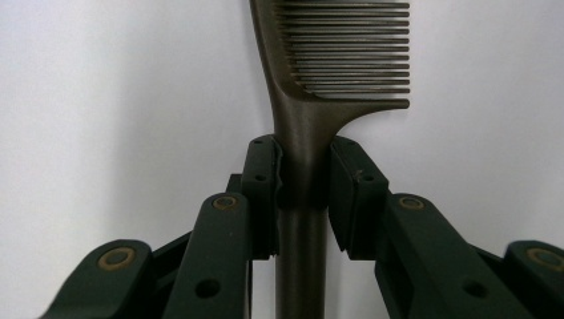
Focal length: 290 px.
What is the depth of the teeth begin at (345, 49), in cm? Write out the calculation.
Real span: about 3.9 cm
Opposite edges: (285, 49), (407, 49)
Span in the image = 407 - 285 = 122 px
Distance = focal length * real span / span in the image = 290 * 3.9 / 122 = 9.3 cm
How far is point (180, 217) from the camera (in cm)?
11.8
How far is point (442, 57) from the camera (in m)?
0.099
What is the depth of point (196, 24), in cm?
9.9
